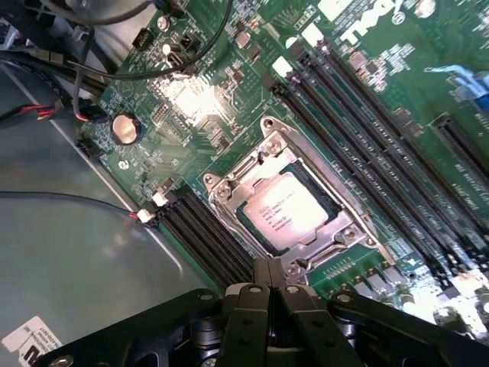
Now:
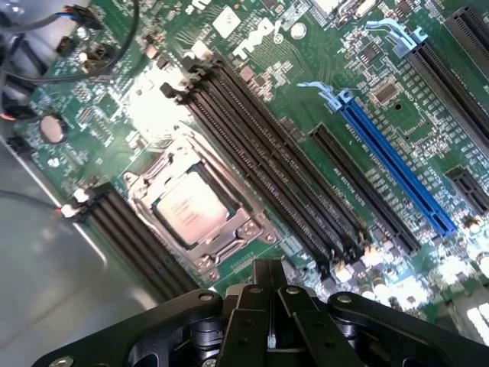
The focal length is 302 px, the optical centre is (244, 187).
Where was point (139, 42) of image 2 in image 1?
[228, 30]
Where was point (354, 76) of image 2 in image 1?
out of view
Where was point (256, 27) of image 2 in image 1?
[371, 5]
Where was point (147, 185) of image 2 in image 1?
[231, 187]
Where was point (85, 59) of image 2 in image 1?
[169, 51]
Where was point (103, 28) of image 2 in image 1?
[186, 16]
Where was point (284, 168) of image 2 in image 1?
[398, 165]
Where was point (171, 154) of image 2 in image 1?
[262, 153]
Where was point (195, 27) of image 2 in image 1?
[296, 10]
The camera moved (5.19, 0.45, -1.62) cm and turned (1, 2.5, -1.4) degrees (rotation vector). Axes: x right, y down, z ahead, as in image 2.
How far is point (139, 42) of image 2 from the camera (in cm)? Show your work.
Match in image 1: (228, 30)
Lens distortion: small
Without the rotation = (228, 30) rotated by (-1, -2.5, 1.4) degrees = (219, 36)
Shift in x = 219 - 139 = 80 px
Pixels from centre = 219 - 244 = -25 px
Depth = (focal length * move right - pixels from centre * move ahead) / shift = (302 * 5.19 - (-25) * (-1.62)) / 80 = (1567.38 - 40.5) / 80 = 1526.88 / 80 = 19.1 cm
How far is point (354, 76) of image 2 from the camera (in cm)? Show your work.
Match in image 1: out of view, so can't triangulate
Estimated depth ≈ 16.1 cm
